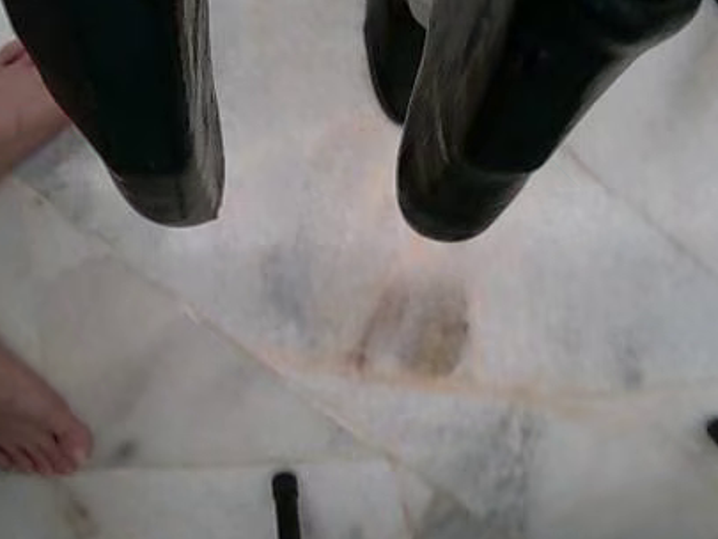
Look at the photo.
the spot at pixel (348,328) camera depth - 650 millimetres
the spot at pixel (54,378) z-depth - 621 millimetres
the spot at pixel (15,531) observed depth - 630 millimetres
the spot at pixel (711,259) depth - 683 millimetres
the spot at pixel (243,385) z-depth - 642 millimetres
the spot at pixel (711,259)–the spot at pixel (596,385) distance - 158 millimetres
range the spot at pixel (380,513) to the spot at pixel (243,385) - 178 millimetres
